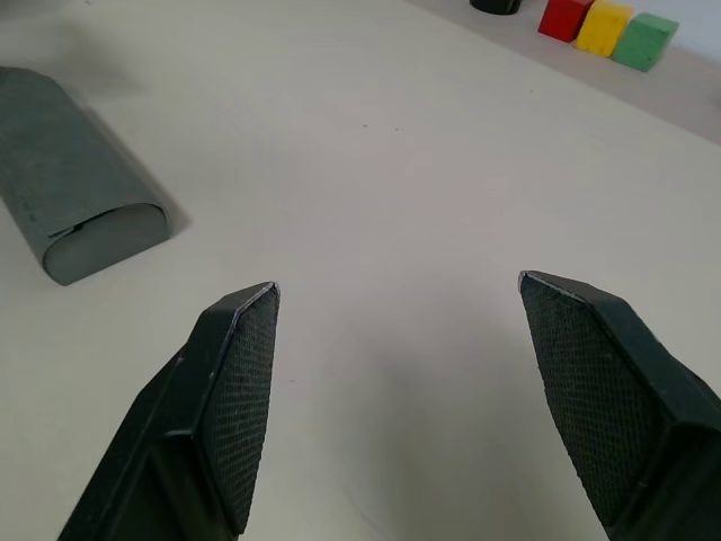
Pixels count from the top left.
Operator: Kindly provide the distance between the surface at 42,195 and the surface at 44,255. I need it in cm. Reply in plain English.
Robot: They're about 3.3 centimetres apart.
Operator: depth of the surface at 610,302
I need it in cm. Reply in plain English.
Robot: Its depth is about 7.4 centimetres.
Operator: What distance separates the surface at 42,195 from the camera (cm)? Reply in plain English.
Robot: It's roughly 20.7 centimetres from the lens.
